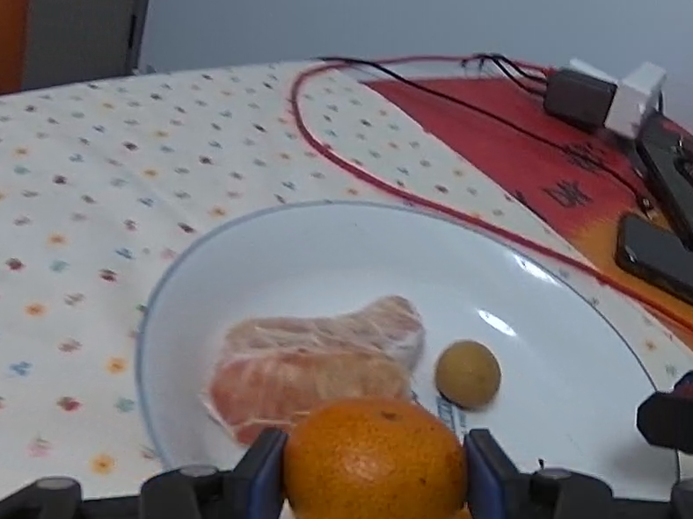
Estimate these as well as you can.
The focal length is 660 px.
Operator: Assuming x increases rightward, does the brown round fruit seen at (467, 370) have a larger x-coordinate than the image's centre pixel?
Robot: Yes.
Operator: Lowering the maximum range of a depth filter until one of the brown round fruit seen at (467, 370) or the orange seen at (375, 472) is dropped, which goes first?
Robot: The brown round fruit.
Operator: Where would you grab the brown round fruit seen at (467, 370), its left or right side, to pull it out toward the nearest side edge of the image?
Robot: Right.
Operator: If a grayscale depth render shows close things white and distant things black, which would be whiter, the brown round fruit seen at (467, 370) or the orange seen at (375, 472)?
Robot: The orange.
